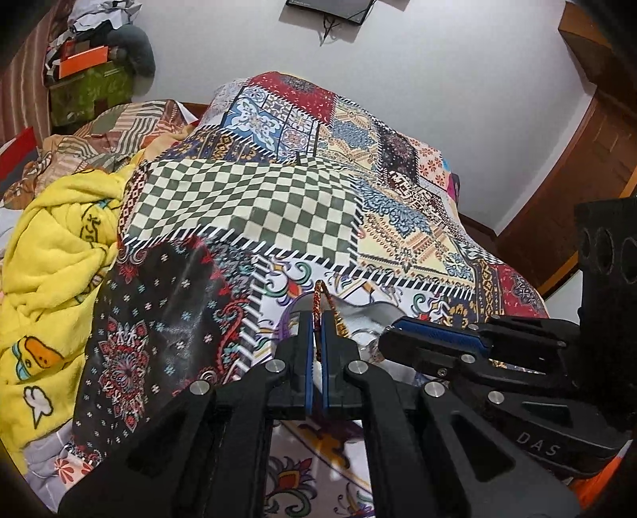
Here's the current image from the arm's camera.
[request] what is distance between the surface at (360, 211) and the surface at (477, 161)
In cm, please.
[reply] Approx. 172.2 cm.
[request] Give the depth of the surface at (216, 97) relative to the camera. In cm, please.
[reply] Approx. 46.0 cm.
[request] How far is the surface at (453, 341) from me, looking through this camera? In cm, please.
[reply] Approx. 11.5 cm.
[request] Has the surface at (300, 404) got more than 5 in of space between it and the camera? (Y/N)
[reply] N.
